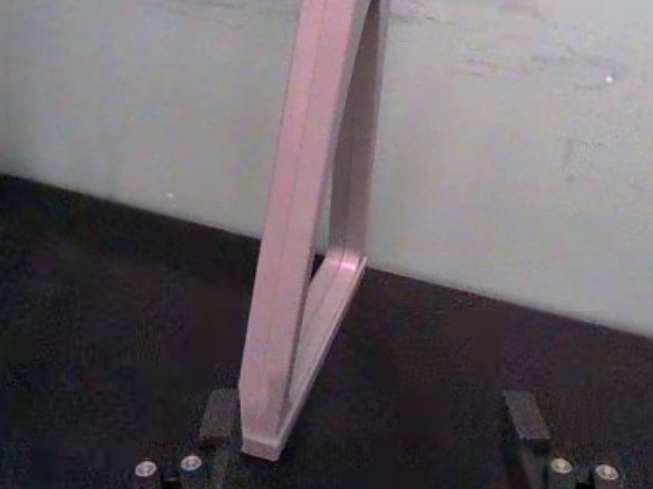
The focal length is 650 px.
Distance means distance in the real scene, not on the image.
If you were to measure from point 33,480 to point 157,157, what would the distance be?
23.4 cm

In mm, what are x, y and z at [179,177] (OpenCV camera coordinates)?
(-103, -47, 451)

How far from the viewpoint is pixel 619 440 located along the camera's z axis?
0.325 m

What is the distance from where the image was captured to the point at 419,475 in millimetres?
296

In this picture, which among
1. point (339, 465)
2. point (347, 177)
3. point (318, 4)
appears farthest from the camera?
point (347, 177)

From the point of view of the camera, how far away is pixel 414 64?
36.8 cm

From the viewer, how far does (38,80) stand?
0.444 meters

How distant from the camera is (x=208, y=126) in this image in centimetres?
42.5

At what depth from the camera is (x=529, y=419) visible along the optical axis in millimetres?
153

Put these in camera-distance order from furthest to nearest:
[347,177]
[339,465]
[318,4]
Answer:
1. [347,177]
2. [339,465]
3. [318,4]

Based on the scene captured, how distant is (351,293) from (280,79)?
0.456 ft

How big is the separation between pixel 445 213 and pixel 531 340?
0.304ft

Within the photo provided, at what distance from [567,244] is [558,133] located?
2.86 inches

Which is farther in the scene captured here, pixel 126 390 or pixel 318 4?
pixel 126 390

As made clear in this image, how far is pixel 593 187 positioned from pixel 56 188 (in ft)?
1.210

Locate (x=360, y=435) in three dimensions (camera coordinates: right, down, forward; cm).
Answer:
(1.6, 9.1, 31.1)

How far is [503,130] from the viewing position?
373 millimetres

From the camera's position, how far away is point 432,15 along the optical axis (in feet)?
1.156

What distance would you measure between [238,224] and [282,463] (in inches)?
7.94

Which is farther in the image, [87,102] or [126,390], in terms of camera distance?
[87,102]

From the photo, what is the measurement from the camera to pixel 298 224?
0.845 feet

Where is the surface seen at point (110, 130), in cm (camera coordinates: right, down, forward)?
(-15.0, -8.0, 44.8)

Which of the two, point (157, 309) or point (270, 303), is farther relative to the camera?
point (157, 309)
